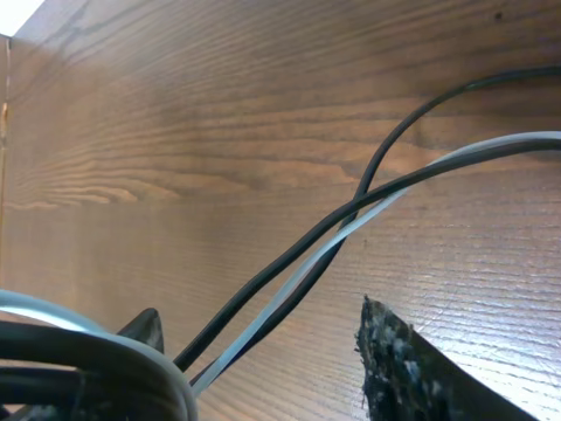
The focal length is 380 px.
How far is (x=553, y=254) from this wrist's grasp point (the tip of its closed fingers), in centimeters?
14.9

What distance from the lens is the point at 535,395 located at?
0.175 meters

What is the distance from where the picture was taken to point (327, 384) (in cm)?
23.9

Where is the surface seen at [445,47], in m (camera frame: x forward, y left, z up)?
(0.204, -0.086, 0.086)

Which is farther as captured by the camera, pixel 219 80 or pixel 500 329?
pixel 219 80

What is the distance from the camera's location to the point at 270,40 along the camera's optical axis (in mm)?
281

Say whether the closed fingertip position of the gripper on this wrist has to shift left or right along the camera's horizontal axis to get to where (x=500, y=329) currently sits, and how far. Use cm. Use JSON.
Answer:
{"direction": "right", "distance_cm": 10.9}

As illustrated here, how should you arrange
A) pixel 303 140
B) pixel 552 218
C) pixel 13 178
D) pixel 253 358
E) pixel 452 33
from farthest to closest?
pixel 13 178 > pixel 253 358 > pixel 303 140 > pixel 452 33 > pixel 552 218

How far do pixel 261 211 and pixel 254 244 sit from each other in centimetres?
2.6

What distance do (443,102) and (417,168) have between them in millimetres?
36

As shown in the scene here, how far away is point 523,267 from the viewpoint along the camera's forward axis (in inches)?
7.06

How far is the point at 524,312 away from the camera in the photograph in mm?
178

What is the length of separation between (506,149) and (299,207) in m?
0.122

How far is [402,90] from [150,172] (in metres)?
0.258

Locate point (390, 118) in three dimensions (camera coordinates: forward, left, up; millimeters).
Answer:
(221, -63, 52)

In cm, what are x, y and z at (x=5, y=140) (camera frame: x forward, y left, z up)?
(71.7, 55.3, 14.0)

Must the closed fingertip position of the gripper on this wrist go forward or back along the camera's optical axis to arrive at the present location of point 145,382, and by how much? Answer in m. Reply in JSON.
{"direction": "back", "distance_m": 0.024}

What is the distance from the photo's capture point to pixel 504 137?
0.186 metres

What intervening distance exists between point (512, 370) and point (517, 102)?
123 mm

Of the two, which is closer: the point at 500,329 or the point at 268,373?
the point at 500,329

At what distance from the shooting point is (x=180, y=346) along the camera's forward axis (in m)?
0.333

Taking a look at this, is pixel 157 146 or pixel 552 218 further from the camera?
pixel 157 146

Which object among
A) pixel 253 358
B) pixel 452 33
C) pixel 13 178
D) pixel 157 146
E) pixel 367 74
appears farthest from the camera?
pixel 13 178

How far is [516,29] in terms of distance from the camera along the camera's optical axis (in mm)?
185

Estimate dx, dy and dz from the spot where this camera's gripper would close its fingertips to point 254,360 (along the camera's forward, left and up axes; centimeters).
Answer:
(18.4, 1.3, -7.6)

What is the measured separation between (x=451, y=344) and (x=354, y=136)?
0.413 ft

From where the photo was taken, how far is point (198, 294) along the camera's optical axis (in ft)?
1.053
